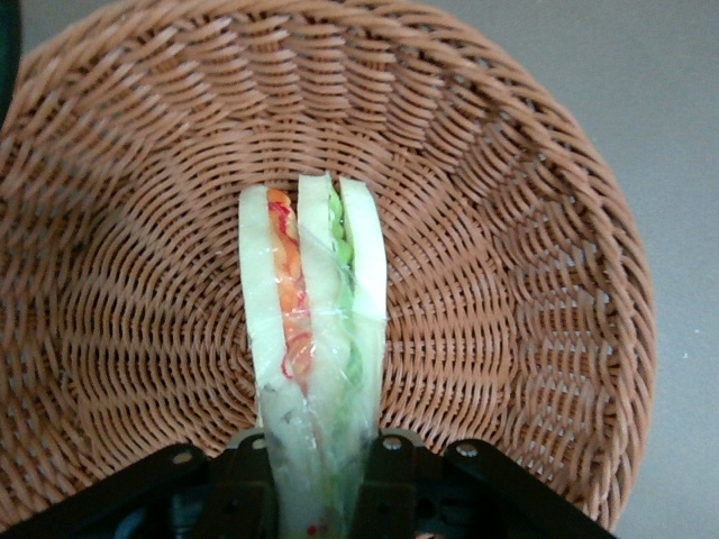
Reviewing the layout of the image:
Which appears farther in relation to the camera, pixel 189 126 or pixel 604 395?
pixel 189 126

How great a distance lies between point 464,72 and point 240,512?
152mm

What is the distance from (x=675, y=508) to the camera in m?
0.234

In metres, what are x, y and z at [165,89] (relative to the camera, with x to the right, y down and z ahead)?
(-0.080, -0.075, 0.175)

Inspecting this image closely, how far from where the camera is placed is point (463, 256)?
0.663 feet

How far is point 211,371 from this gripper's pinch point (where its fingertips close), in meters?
0.072

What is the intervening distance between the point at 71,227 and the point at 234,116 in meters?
0.089

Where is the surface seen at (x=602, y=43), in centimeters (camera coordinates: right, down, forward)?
(11.9, -11.5, 21.5)

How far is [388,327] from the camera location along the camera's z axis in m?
0.203

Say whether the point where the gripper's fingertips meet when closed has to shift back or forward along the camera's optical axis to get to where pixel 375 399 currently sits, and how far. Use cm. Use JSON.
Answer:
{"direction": "back", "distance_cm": 3.3}

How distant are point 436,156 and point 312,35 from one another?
2.81 inches

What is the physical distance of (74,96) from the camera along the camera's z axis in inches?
6.43

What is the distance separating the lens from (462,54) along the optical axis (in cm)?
15.7

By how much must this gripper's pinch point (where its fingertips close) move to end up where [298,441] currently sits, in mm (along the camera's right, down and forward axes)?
(-5, -8, -47)

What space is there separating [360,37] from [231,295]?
121mm

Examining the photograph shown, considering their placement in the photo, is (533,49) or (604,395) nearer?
(604,395)

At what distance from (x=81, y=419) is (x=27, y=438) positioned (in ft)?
0.068

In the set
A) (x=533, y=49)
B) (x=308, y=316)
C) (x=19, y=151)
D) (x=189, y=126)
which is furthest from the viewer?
(x=533, y=49)

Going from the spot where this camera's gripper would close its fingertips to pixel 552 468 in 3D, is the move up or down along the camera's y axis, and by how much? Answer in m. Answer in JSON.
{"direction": "down", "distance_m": 0.031}

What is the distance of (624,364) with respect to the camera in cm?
16.3

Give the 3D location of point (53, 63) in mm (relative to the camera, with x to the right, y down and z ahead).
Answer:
(-109, -74, 152)

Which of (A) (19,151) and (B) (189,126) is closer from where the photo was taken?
(A) (19,151)

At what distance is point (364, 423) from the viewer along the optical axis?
0.123 meters

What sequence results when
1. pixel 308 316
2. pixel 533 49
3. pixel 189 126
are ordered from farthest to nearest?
pixel 533 49 → pixel 189 126 → pixel 308 316

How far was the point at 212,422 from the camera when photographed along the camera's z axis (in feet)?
0.687

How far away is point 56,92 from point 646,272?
9.01 inches

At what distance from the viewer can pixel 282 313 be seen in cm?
13.7
